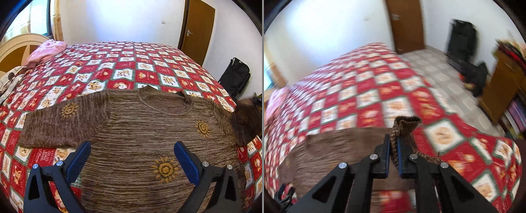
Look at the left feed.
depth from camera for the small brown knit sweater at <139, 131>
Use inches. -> 8.5
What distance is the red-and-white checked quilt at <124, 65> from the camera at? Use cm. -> 43.8
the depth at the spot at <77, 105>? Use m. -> 0.254
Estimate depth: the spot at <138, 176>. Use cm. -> 15.1
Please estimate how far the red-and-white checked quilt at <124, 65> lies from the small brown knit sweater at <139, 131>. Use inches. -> 13.7
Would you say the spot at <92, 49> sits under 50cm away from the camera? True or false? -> False
